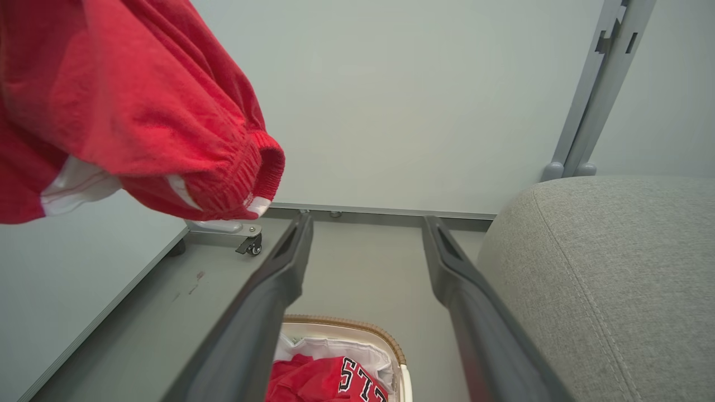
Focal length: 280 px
### Which is nearest the camera out of the small black caster at (253,247) and the point at (548,158)?
the point at (548,158)

### I'd like the distance from the camera to the point at (552,190). (Unit: metres)
0.358 meters

### Need the closer of the point at (410,297) and the point at (311,178) to the camera.
the point at (410,297)

### Please tell me the depth of the point at (345,186) as seen from the camera. (Unit: metres)
0.747 meters

### Please verify whether the lens is less than 0.3 meters from the point at (540,89).
nope

### Measure how far the small black caster at (253,247) and the point at (410,297) are from each other. (Unit: metres)
0.425 meters

### Depth estimate for the point at (323,169), please. (Unit: metres)
0.727 meters

### Distance, the point at (311,178) to the point at (552,190), in metres?
0.550 meters

